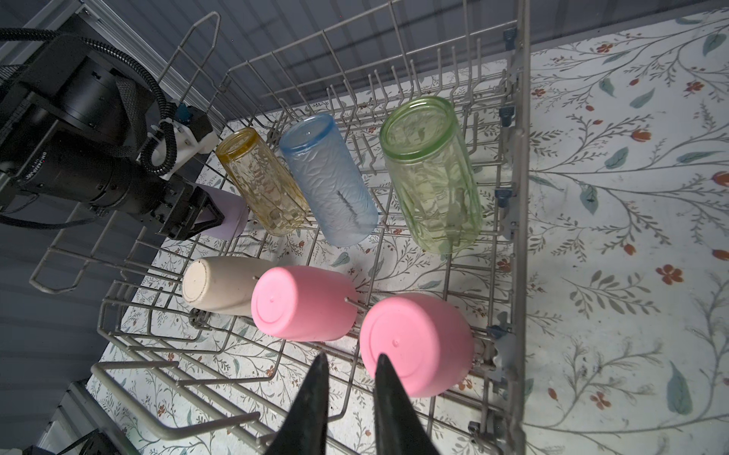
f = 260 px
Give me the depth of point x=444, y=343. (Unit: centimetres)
16.9 centimetres.
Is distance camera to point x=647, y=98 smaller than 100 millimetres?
No.
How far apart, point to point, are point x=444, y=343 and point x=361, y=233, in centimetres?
17.2 centimetres.
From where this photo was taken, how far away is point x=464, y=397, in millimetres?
254 millimetres.
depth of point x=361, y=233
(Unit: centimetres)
32.1 centimetres.
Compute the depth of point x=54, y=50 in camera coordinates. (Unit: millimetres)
192 millimetres.
